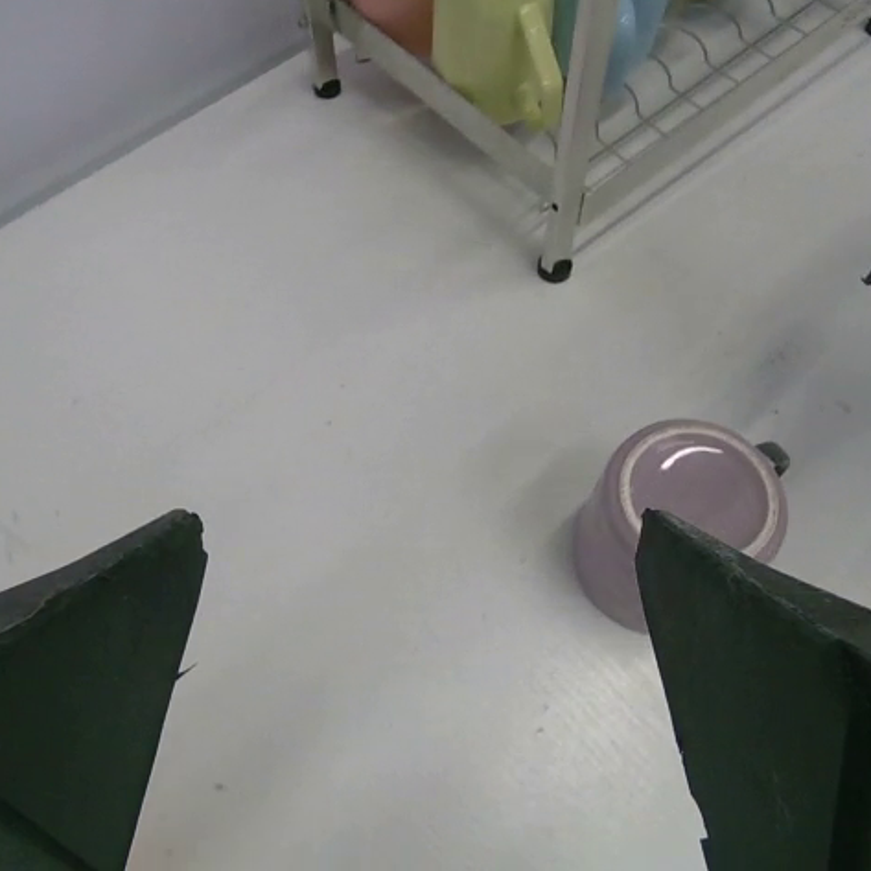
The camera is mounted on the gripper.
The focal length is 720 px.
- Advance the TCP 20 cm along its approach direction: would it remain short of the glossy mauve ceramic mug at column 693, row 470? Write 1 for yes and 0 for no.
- 0
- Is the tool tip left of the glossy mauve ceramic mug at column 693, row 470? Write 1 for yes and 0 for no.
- 1
